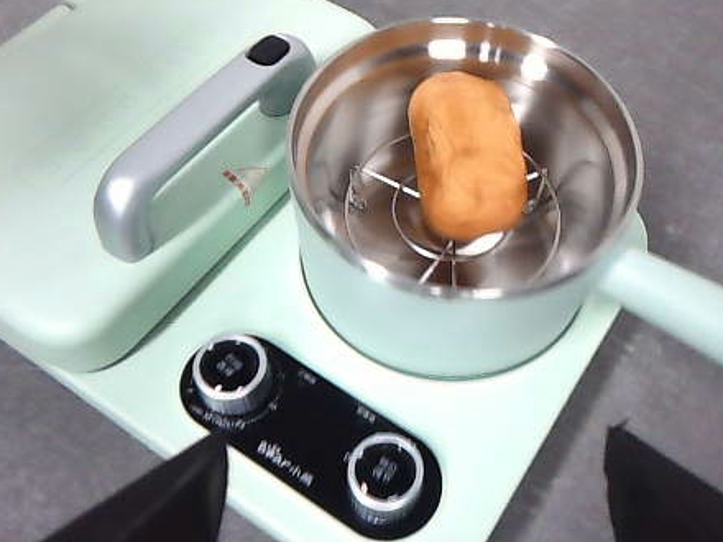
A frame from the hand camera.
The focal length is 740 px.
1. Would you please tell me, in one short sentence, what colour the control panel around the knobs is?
The control panel is black.
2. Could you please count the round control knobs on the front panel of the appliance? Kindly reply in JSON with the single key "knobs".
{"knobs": 2}
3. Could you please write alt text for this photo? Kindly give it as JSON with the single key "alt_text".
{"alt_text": "A kitchen appliance with a closed lid on one side and a pot on the other, with an oblong food-like item resting on a wire rack inside the pot."}
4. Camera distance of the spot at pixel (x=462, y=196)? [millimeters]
320
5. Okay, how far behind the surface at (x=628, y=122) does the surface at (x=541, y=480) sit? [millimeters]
65
